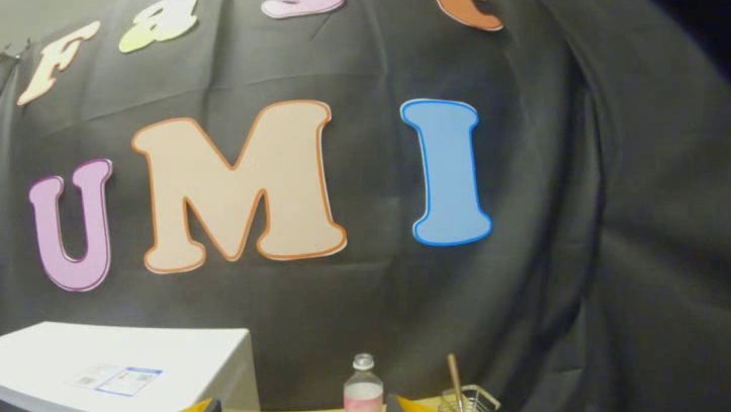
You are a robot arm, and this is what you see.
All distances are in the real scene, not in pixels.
From the spot at pixel (98, 274) to the spot at pixel (512, 244) it is 79.1 centimeters.
The image puts the spot at pixel (331, 131) at a depth of 54.1 centimeters.
Measured in 3D, the distance from the spot at pixel (275, 130) to the spot at pixel (386, 127) is 18.9 centimeters.
The depth at the spot at pixel (98, 274) is 44.7 centimeters.
The distance from the camera to the spot at pixel (386, 127) is 55.7 centimeters.
Relative to the camera, the spot at pixel (512, 244) sits at a depth of 56.7 centimeters.
Seen from the camera, the spot at pixel (153, 130) lies at a depth of 50.2 centimeters.
